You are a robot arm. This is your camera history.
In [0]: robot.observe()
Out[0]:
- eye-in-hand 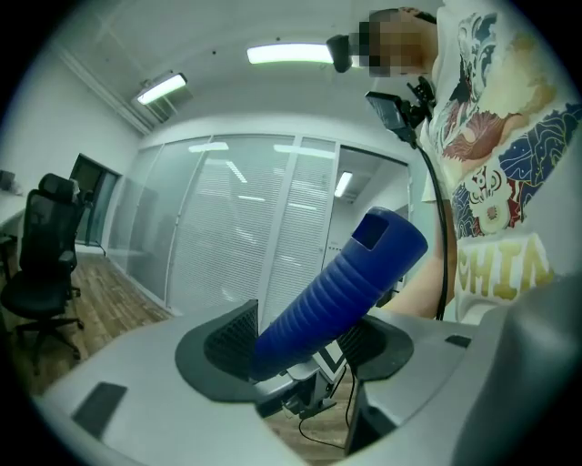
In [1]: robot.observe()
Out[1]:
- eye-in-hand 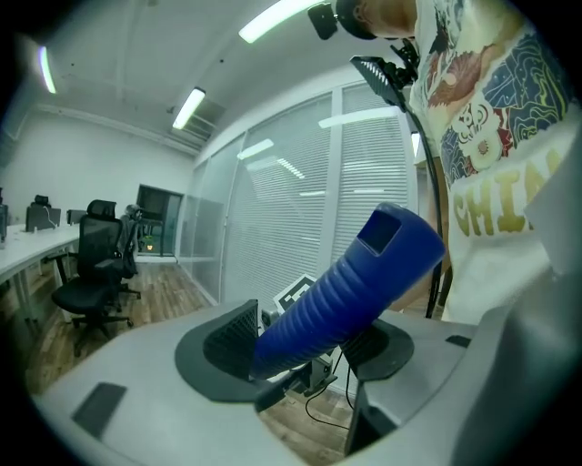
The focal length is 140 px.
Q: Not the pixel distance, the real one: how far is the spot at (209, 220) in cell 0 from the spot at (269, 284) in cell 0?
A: 0.95 metres
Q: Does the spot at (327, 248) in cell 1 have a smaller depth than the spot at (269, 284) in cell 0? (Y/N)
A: Y
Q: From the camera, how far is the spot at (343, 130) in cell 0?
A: 1.42 metres
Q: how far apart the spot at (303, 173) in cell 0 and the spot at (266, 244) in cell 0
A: 0.81 metres
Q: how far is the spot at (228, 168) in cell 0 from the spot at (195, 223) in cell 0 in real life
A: 0.75 metres
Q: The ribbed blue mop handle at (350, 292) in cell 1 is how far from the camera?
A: 0.06 metres
